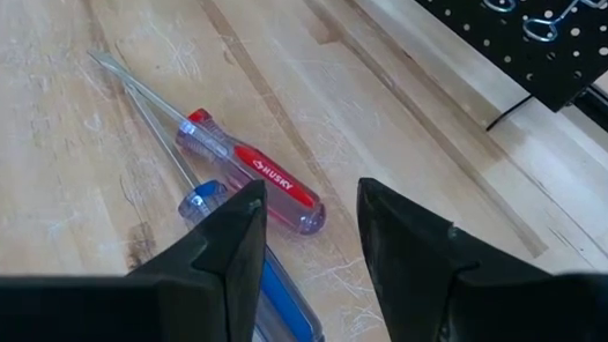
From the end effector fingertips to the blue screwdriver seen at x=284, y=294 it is 11 cm.
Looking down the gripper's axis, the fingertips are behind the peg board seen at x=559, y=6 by 23 cm.
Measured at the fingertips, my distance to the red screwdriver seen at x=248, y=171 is 13 cm.
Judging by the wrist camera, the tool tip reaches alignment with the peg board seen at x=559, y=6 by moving up.
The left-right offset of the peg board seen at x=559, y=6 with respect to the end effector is 22 cm to the right.
